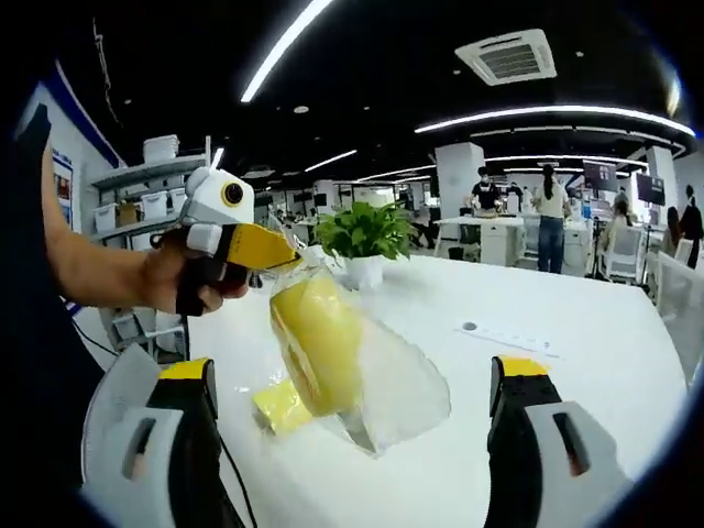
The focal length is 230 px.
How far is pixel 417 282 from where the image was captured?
87.9 cm

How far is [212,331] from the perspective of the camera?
1.980 ft

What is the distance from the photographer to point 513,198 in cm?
432.4

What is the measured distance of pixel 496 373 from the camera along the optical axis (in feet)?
0.265

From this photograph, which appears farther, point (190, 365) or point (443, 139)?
point (443, 139)

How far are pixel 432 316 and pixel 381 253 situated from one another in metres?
0.293

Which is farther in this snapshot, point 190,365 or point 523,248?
point 523,248

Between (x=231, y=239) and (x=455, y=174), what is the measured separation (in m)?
5.841

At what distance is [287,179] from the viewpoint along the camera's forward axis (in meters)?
5.806

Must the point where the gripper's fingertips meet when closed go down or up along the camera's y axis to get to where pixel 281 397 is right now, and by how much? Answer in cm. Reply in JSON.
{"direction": "down", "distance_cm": 16.3}

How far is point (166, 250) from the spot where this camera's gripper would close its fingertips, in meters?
0.209

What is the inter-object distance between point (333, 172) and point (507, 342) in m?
5.961

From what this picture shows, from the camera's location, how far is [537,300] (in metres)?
0.553

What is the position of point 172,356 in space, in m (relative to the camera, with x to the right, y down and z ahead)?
(-1.083, 0.583, 0.974)

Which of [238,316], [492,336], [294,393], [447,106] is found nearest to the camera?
[294,393]

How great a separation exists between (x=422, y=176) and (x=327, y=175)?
8.275ft

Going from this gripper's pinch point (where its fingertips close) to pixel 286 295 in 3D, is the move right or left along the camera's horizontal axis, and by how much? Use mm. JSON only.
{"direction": "left", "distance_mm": 47}

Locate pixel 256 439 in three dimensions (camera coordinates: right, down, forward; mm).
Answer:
(-149, 277, 252)

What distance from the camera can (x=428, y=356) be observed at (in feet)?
1.431

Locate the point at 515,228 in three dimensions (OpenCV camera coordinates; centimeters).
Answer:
(225.3, -43.6, 263.7)

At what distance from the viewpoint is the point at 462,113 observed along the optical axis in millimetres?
3131

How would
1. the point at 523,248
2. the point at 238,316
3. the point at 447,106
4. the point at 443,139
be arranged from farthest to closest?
1. the point at 443,139
2. the point at 447,106
3. the point at 523,248
4. the point at 238,316

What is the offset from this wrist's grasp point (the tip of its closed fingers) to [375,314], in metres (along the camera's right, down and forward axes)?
(0.053, 0.104, 0.534)

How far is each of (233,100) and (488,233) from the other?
3938 millimetres

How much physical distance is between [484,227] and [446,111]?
220.5cm

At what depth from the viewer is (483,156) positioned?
4.964 m

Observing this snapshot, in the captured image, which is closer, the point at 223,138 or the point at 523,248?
the point at 523,248
